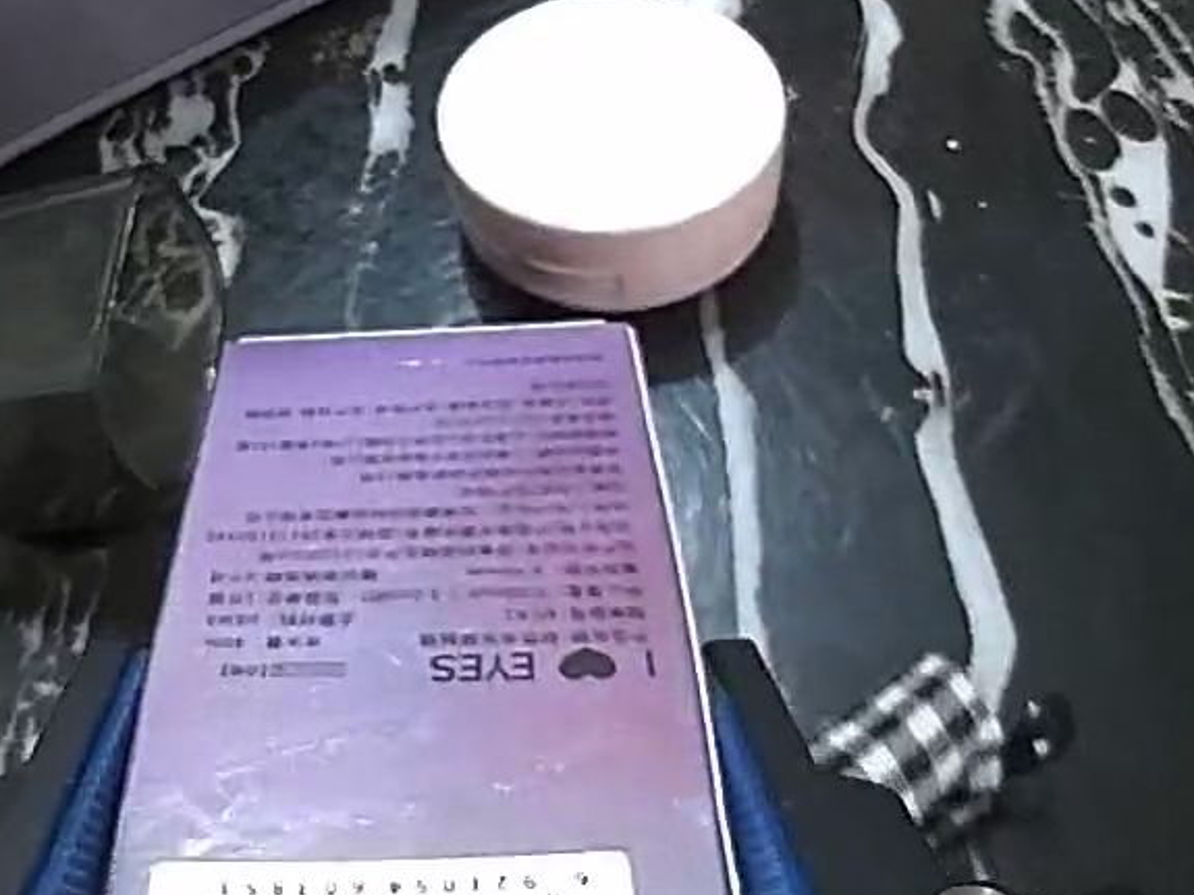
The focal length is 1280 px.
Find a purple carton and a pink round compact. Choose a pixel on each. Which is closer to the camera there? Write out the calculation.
Purple carton: pixel (420, 837), depth ≈ 9.5 cm
Pink round compact: pixel (615, 125), depth ≈ 17.5 cm
Compare the depths: 9.5 < 17.5
Closer to the camera: purple carton
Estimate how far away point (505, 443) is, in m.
0.135
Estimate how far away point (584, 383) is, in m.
0.142
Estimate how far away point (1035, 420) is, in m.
0.159
